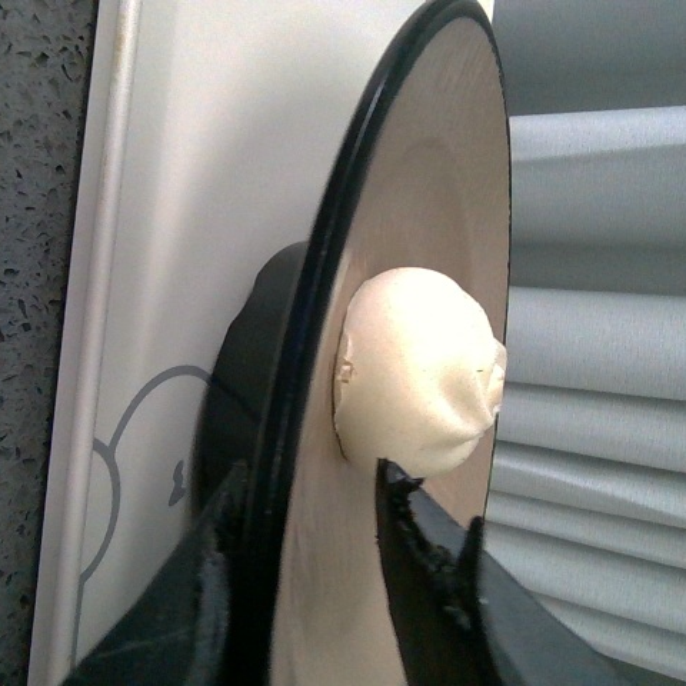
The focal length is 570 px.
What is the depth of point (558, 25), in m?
0.360
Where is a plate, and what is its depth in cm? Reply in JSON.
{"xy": [430, 172], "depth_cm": 16.1}
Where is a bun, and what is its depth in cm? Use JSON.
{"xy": [419, 369], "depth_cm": 13.4}
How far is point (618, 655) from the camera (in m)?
0.324
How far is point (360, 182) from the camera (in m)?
0.078
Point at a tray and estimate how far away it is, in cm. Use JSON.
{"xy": [166, 200], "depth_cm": 12.4}
